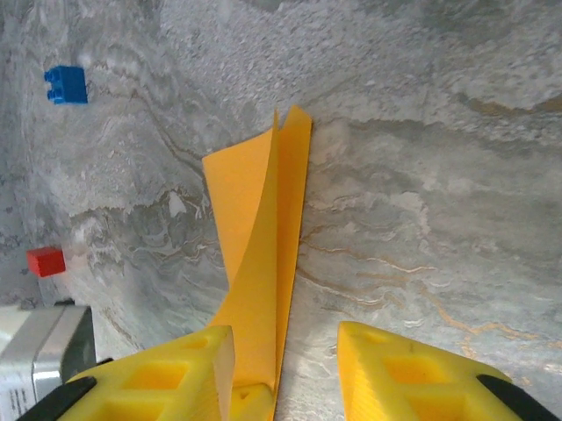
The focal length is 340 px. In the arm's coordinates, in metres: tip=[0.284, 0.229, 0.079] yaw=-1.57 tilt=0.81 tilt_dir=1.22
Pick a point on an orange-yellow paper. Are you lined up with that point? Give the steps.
Orange-yellow paper: pixel (256, 177)
Spot straight below the gripper: (394, 276)
Gap right in the image ~ -0.075 m
Gap up in the image ~ 0.036 m
Image right, in the arm's axes = (cos(yaw), sin(yaw)) = (cos(-1.57), sin(-1.57)) = (0.001, -1.000)
Image up, in the arm's axes = (-sin(yaw), cos(yaw)) = (1.000, 0.001)
Move = gap right * image right + gap up * image up = -0.075 * (0.001, -1.000) + 0.036 * (1.000, 0.001) = (0.036, 0.075) m
New position = tip + move = (0.284, 0.229) + (0.036, 0.075) = (0.320, 0.304) m
Length of the move = sqrt(0.036**2 + 0.075**2) = 0.083 m
Lined up (within 0.02 m)? 0.083 >= 0.02, so no
